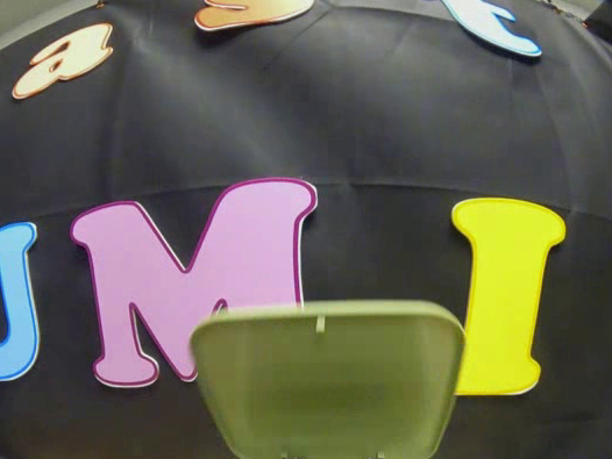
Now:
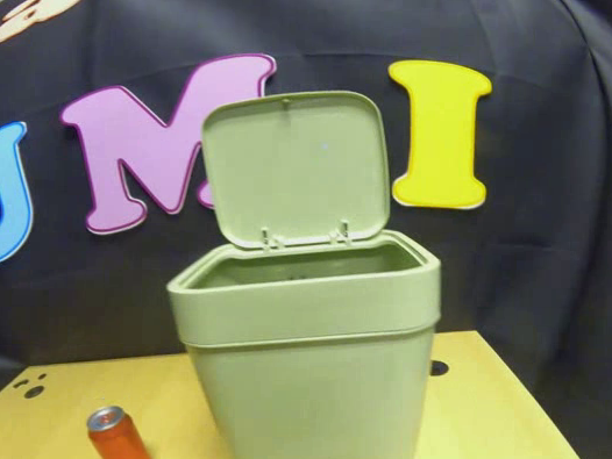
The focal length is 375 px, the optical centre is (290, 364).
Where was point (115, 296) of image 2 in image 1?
[122, 444]
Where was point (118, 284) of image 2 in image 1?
[126, 432]
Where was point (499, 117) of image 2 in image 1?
[567, 270]
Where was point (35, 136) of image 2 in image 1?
[46, 243]
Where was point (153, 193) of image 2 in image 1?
[166, 353]
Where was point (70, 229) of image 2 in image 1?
[78, 369]
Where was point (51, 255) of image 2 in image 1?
[58, 388]
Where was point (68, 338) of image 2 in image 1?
out of view
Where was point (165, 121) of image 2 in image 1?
[184, 264]
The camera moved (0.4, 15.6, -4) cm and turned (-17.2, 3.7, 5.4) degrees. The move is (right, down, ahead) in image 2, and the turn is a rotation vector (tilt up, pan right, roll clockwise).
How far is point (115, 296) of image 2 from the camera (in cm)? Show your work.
Match in image 1: (122, 444)
Lens distortion: too large to triangulate
Estimated depth ≈ 66.2 cm
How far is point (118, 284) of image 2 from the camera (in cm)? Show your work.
Match in image 1: (126, 432)
Lens distortion: too large to triangulate
Estimated depth ≈ 63.9 cm
